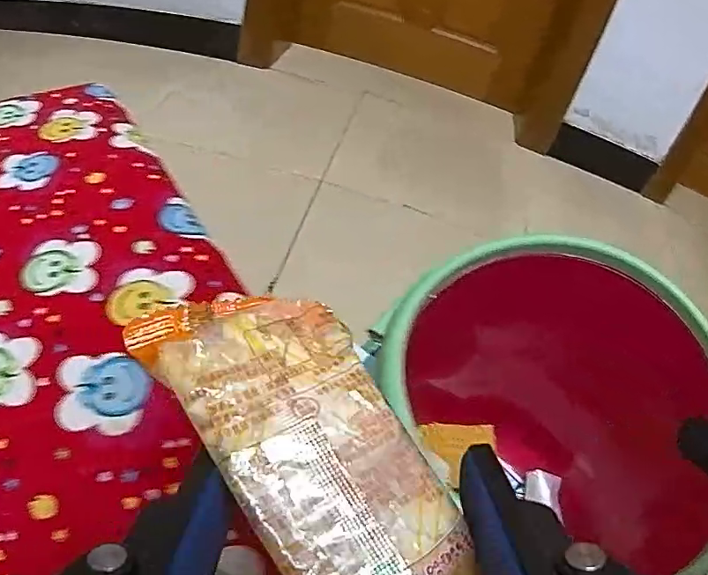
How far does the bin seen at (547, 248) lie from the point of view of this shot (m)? Looks like 0.346 meters.
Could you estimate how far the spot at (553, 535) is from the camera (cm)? Maybe 7.9 centimeters.
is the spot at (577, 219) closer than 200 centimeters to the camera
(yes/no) Yes.
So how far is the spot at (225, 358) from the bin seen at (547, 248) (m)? The distance is about 0.285 meters.
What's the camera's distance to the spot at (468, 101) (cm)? I'd estimate 165.6 centimeters.
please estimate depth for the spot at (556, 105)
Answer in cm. Approximately 142.2 centimeters.
